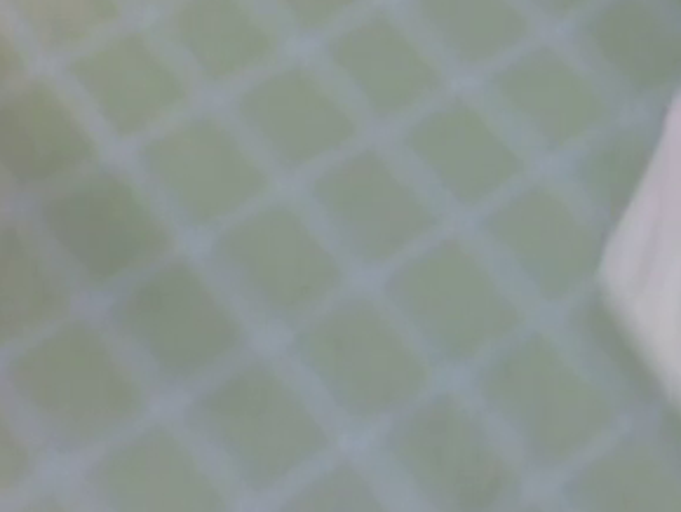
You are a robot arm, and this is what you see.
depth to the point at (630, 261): 44.9 cm.
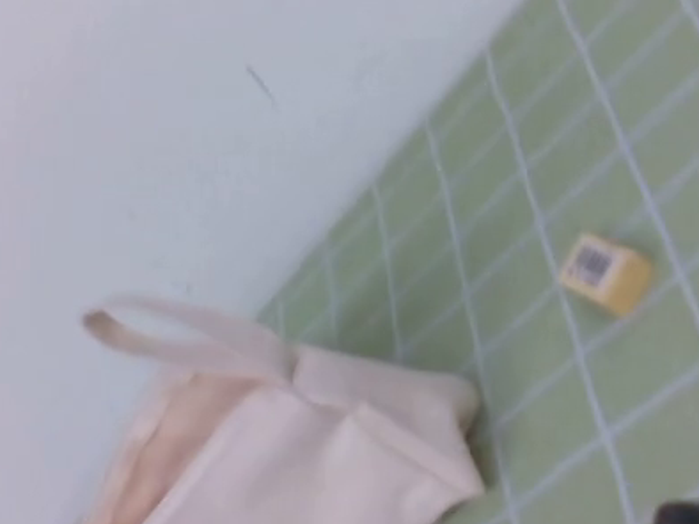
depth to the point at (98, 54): 57.6 cm.
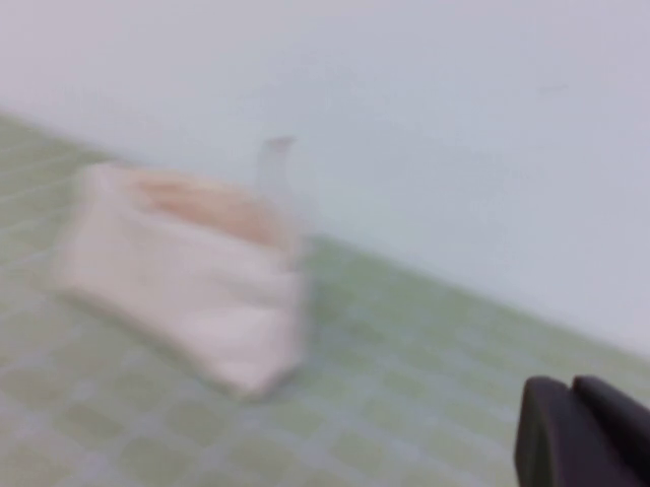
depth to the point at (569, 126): 51.7 cm.
